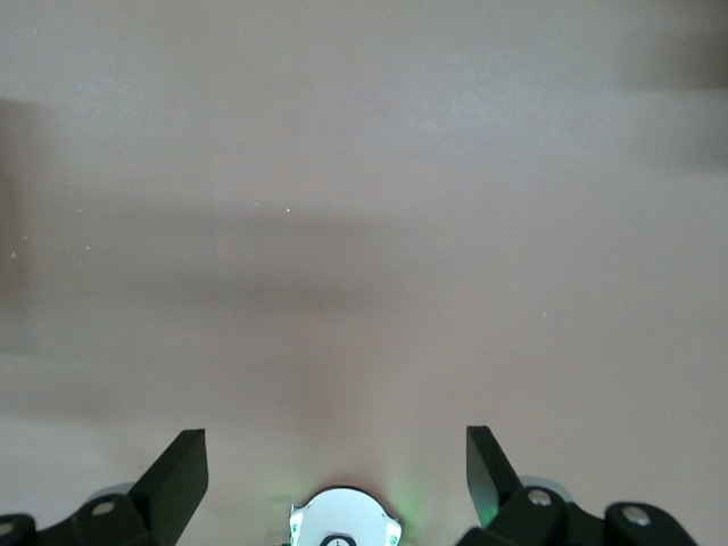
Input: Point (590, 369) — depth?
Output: 25.1 in
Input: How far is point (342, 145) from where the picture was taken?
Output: 23.0 in
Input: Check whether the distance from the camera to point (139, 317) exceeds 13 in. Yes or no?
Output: yes
